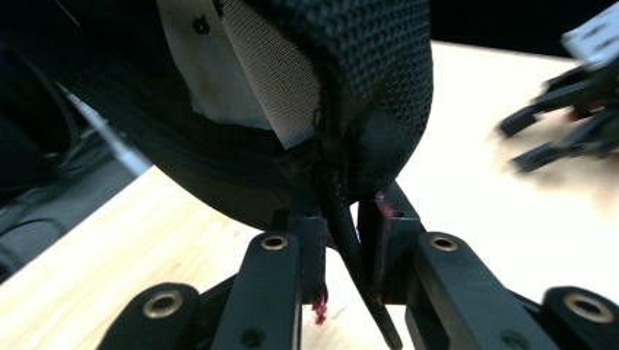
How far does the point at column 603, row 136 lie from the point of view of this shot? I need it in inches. Around 10.7 inches.
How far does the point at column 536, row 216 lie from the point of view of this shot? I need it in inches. Around 11.9 inches.
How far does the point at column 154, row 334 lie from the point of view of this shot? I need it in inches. Around 2.0 inches.
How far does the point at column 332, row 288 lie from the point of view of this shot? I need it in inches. Around 11.6 inches.
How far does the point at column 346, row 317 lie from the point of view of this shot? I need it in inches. Around 10.9 inches.
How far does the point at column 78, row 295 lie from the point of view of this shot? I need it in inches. Around 13.5 inches.
